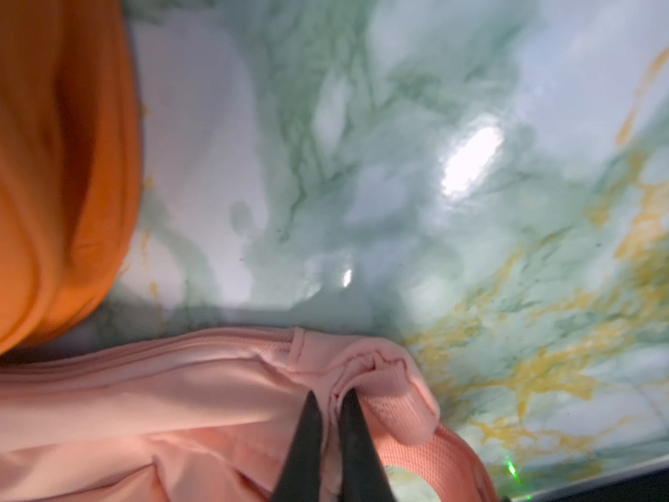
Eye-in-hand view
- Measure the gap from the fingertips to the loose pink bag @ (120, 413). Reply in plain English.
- The distance separating the loose pink bag @ (120, 413) from the fingertips is 7 cm.
